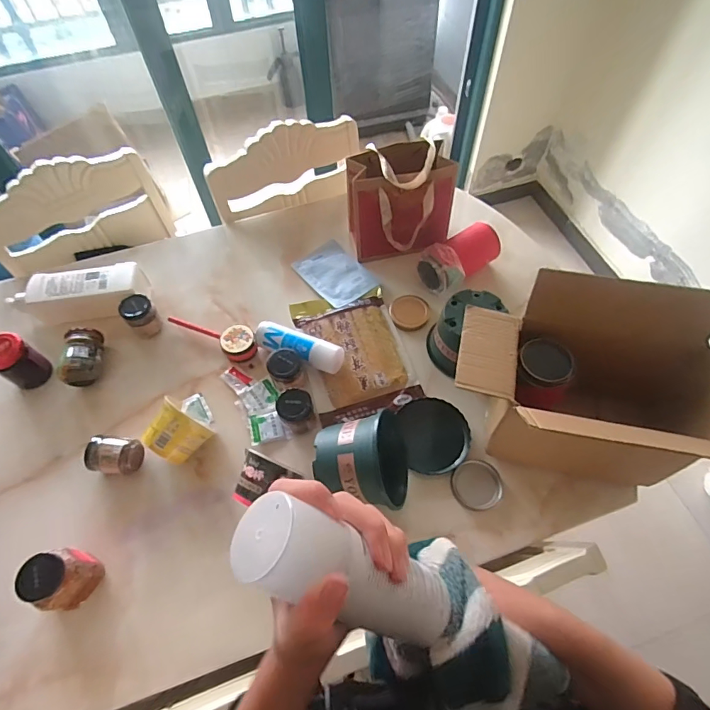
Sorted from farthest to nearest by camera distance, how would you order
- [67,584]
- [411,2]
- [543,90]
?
1. [411,2]
2. [543,90]
3. [67,584]

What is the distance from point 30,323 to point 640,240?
6.127 feet

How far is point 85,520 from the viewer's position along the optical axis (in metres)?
0.68

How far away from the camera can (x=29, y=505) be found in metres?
0.68

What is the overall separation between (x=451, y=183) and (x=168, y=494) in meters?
0.73

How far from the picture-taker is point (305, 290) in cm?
90.7

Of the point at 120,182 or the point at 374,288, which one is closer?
the point at 374,288

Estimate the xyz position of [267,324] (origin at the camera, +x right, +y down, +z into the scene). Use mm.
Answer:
(-159, -56, 798)

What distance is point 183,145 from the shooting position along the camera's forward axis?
153.2cm

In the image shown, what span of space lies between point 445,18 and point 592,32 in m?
0.96

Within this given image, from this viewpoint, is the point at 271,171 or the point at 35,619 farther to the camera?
the point at 271,171

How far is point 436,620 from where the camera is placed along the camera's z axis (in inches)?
11.60

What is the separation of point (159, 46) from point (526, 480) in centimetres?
156.1

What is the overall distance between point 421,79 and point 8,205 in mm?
2030

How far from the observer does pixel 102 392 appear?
2.623 feet

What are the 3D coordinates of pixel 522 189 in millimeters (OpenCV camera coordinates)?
(789, -779, 2065)

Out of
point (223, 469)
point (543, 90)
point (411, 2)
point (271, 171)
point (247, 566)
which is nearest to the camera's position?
point (247, 566)

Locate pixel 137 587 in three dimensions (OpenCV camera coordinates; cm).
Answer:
(-31.9, 34.0, 64.2)

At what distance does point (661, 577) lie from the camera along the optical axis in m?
1.45

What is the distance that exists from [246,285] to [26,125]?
7.003ft

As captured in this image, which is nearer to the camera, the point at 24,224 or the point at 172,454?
the point at 172,454

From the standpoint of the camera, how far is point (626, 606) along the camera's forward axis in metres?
1.48

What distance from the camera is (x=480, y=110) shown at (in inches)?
65.41
